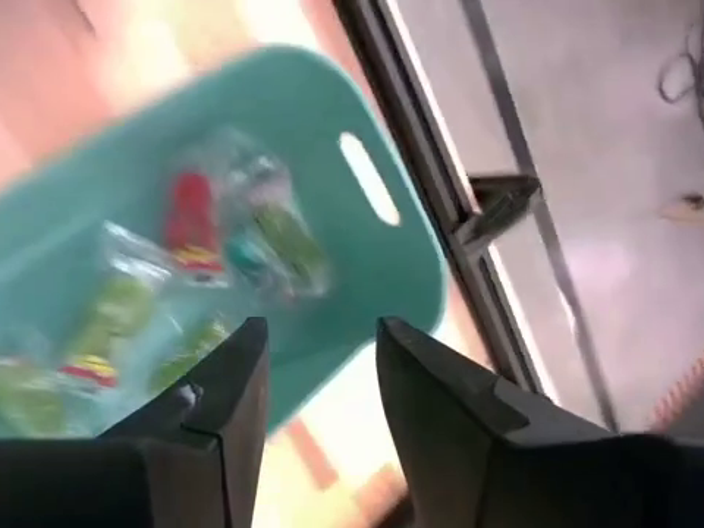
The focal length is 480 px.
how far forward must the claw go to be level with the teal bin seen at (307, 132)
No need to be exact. 13 centimetres.
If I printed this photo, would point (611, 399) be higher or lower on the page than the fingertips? Lower.
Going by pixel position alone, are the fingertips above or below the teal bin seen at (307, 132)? Below.
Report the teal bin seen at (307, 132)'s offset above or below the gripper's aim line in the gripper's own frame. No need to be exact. 3 centimetres up.
